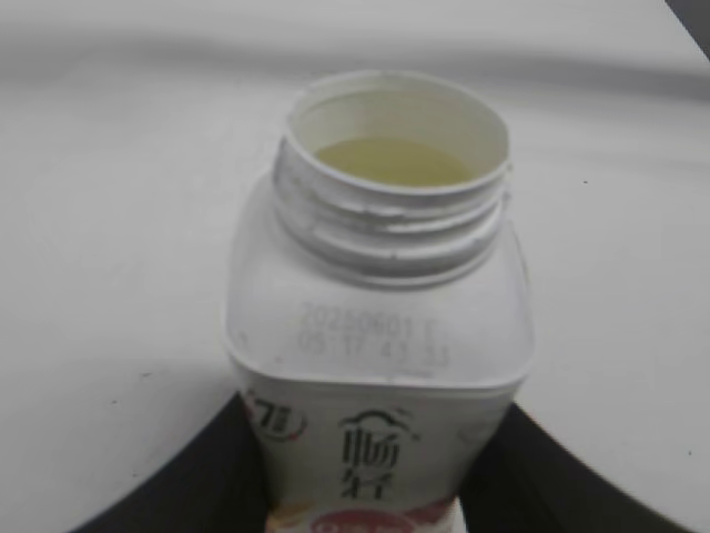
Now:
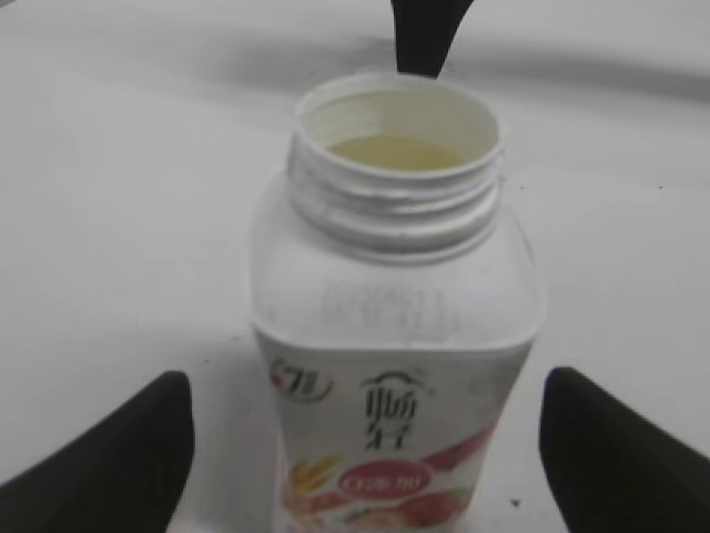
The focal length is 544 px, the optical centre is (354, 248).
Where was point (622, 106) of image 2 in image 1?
[537, 108]
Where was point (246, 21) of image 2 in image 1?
[158, 36]
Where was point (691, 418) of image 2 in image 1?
[601, 427]
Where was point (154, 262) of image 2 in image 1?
[43, 305]
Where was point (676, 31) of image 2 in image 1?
[590, 30]
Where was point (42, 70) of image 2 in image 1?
out of view
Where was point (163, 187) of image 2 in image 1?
[58, 220]
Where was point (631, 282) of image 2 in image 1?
[543, 289]
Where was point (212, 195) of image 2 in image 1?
[112, 226]
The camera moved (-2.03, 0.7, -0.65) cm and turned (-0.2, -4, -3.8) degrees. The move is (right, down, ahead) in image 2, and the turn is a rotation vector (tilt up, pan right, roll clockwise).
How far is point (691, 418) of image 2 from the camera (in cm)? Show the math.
Same point in image 1: (601, 427)
Lens distortion: small
With the camera's turn undone = (601, 427) rotated by (0.2, 4, 3.8) degrees = (635, 449)
Parallax in x = 635 - 691 = -56 px
Pixels from centre = 635 - 354 = 281 px
Depth = (focal length * move right - pixels from centre * move ahead) / parallax = (544 * (-2.03) - 281 * (-0.65)) / (-56) = (-1104.32 - (-182.65)) / (-56) = -921.67 / (-56) = 16.5 cm
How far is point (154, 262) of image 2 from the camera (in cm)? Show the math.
Same point in image 1: (43, 305)
Lens distortion: small
With the camera's turn undone = (43, 305) rotated by (0.2, 4, 3.8) degrees = (89, 282)
Parallax in x = 89 - 154 = -65 px
Pixels from centre = 89 - 354 = -265 px
Depth = (focal length * move right - pixels from centre * move ahead) / parallax = (544 * (-2.03) - (-265) * (-0.65)) / (-65) = (-1104.32 - 172.25) / (-65) = -1276.57 / (-65) = 19.6 cm
